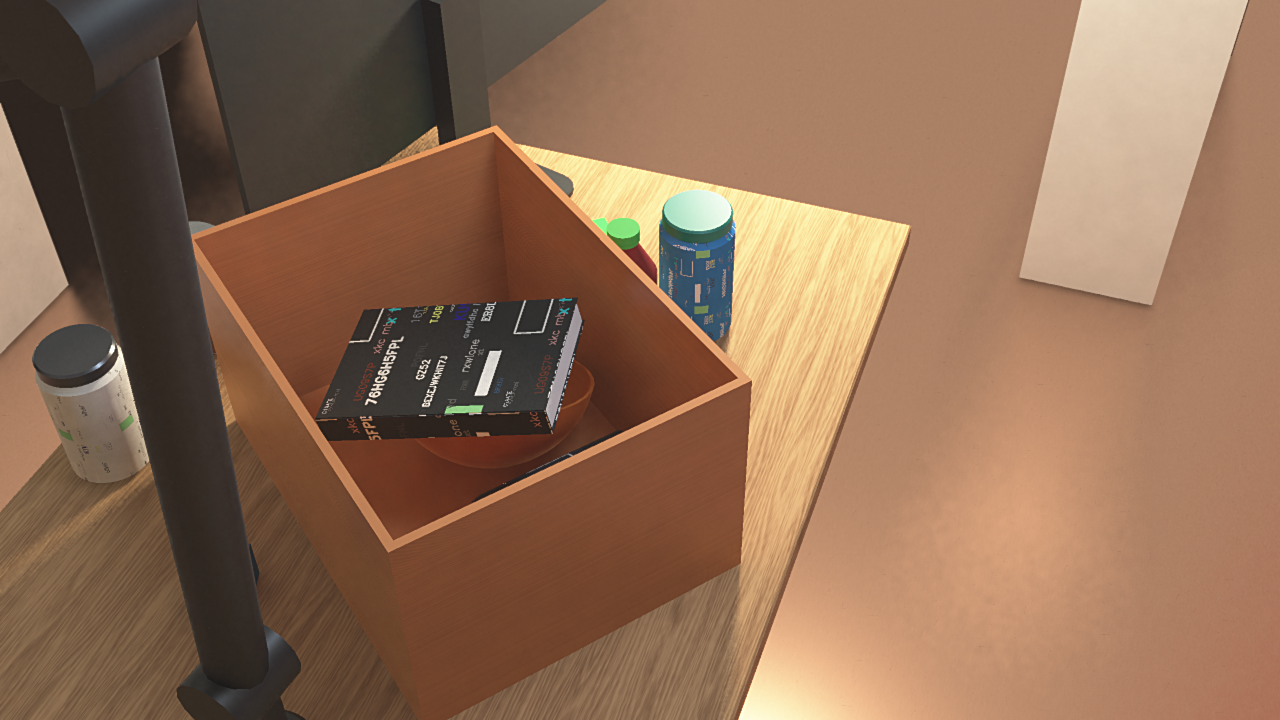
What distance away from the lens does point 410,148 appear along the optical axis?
1.672 metres

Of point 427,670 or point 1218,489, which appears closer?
point 427,670

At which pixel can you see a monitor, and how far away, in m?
(360,80), 1.348 m

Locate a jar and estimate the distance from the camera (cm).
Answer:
(699, 258), 134.1 cm

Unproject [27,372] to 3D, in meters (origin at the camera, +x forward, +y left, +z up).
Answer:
(2.579, 1.102, -0.022)

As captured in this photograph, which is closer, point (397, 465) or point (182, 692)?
point (182, 692)

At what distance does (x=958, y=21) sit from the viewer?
134.72 inches

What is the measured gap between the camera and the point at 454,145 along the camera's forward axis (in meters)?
1.297

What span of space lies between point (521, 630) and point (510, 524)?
12.6cm

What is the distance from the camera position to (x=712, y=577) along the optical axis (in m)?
1.214

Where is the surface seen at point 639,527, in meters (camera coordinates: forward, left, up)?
(1.108, 0.000, -0.129)

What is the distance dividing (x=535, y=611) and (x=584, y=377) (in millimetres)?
276

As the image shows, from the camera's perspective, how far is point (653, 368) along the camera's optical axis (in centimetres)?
120.6

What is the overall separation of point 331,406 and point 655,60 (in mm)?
2271

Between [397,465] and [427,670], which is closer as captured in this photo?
[427,670]

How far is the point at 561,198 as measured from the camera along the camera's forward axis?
1239 mm

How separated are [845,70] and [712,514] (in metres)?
2.295

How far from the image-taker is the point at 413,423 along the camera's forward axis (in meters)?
1.157

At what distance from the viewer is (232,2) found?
117.7 cm
